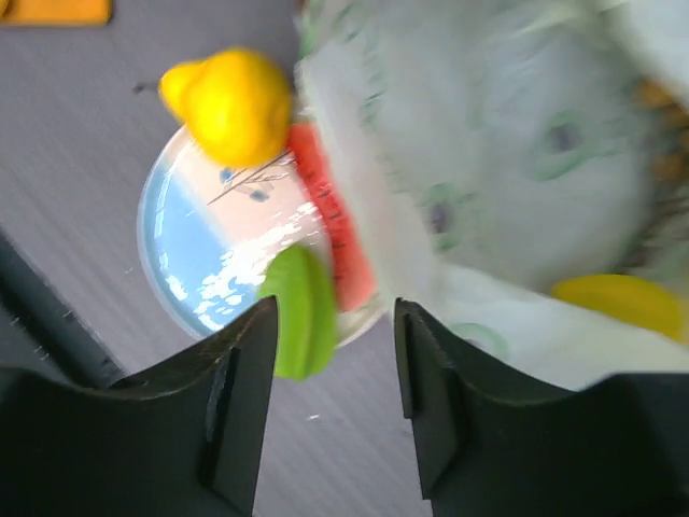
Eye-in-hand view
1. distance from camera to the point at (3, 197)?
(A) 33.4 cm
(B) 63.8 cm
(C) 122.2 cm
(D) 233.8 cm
A
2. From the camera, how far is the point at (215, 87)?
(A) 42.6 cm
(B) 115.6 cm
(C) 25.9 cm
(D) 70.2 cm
C
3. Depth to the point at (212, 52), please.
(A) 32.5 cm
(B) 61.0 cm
A
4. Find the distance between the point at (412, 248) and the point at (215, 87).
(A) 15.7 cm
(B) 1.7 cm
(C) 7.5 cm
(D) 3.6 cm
A
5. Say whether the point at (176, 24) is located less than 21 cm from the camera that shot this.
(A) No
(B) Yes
A
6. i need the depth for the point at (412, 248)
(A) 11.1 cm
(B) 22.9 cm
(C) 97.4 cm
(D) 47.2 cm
B
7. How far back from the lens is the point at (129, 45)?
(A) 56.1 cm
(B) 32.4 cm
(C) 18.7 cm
B
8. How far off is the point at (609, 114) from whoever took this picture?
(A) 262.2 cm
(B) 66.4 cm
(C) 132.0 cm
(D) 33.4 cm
D
